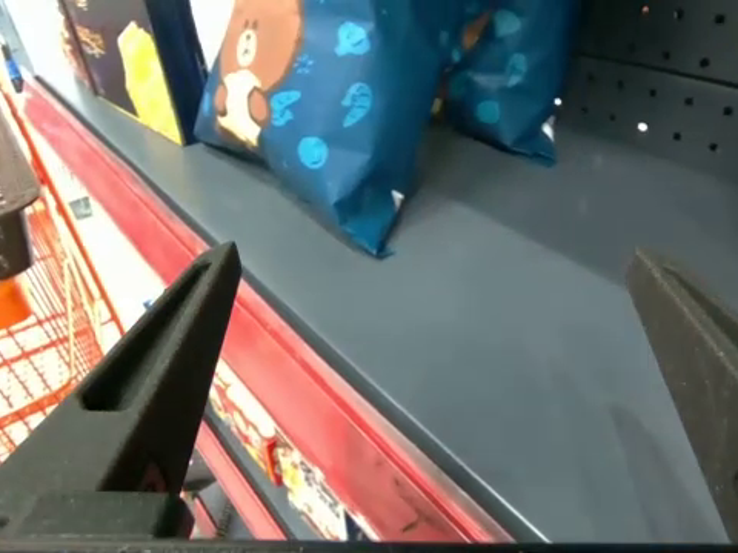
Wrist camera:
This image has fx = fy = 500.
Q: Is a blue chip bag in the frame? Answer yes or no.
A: yes
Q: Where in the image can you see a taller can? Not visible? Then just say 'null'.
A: null
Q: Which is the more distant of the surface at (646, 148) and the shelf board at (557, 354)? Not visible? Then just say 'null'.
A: surface at (646, 148)
